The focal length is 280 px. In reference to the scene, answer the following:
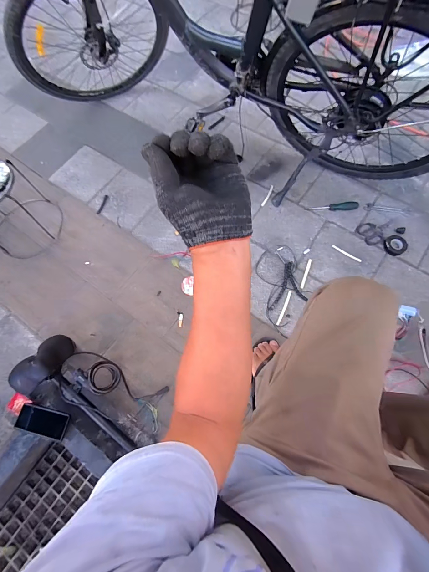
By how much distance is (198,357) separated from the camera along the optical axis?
335mm

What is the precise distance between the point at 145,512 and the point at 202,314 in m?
0.190

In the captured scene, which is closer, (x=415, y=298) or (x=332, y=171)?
(x=415, y=298)

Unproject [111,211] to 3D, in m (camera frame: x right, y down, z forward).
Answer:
(-0.427, -0.308, 1.146)

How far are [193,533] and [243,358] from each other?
17.4cm

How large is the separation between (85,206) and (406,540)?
1.298 metres

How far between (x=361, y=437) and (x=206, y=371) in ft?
0.911

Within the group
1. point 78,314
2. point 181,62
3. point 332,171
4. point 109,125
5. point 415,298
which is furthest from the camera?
point 181,62

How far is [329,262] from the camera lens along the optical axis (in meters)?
1.027

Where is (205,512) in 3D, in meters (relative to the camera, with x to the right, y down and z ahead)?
(-0.008, 0.205, 0.249)

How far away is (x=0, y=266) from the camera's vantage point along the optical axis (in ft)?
3.541

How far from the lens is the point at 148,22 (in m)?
1.210

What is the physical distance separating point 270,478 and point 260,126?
135.6cm

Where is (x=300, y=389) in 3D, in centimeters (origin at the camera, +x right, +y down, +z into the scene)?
(13.8, 16.6, 44.0)

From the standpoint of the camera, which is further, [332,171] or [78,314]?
[332,171]

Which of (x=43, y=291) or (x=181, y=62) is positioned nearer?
(x=43, y=291)

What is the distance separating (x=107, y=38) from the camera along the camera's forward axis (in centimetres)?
104.2

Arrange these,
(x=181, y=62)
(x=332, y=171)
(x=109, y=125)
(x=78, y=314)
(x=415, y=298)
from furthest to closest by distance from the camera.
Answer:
(x=181, y=62) > (x=109, y=125) > (x=332, y=171) > (x=78, y=314) > (x=415, y=298)

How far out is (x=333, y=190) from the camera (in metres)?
1.129

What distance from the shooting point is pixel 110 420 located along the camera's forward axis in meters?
0.843

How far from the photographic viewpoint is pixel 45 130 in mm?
1299

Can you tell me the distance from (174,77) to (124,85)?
253mm

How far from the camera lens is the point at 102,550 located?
0.190m
